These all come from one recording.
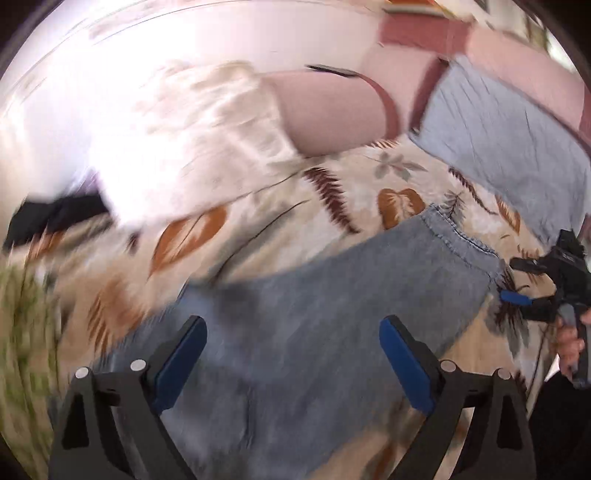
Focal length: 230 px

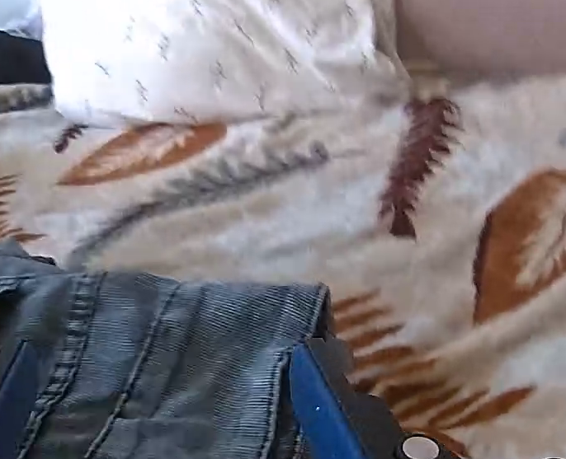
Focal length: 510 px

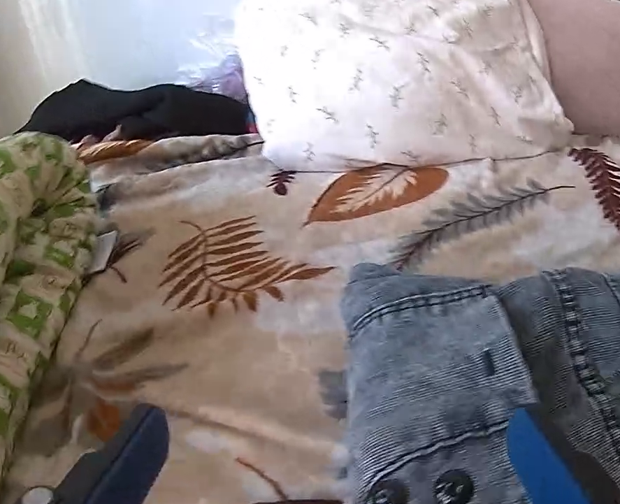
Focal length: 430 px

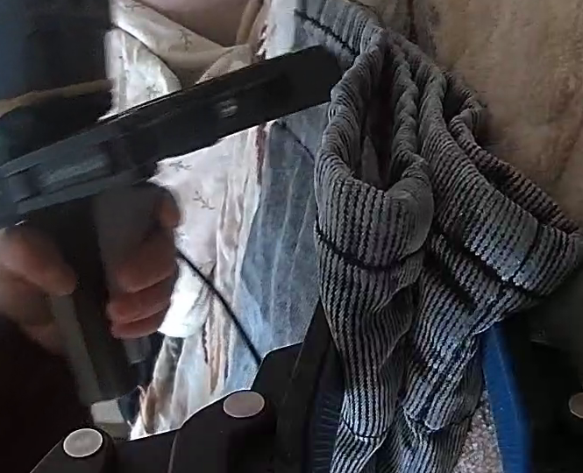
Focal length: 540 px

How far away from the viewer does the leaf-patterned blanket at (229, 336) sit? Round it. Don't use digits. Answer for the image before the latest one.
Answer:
thirty centimetres
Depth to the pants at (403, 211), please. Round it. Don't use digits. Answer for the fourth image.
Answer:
ten centimetres
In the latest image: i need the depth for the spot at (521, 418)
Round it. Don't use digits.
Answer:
eight centimetres
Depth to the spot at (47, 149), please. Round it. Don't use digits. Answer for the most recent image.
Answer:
seventeen centimetres
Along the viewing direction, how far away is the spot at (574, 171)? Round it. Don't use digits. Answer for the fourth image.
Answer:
nine centimetres
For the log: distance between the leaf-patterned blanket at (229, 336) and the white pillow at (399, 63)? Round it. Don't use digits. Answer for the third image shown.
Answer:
thirty-three centimetres
